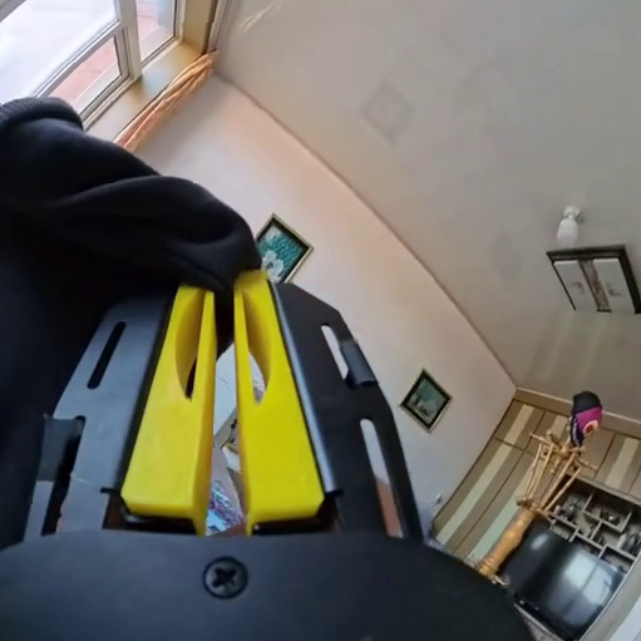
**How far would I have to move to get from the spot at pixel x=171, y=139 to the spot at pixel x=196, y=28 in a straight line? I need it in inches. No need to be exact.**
Best guess: 36 inches.

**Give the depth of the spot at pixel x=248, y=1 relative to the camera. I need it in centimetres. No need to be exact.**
171 centimetres or so.

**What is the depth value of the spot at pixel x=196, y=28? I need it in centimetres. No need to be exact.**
It's 194 centimetres away.

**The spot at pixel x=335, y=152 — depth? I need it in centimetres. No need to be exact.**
Close to 277 centimetres.

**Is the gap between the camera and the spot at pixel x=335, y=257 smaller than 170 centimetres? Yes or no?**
no

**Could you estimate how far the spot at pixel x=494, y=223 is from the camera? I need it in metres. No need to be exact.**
About 2.47 metres from the camera.

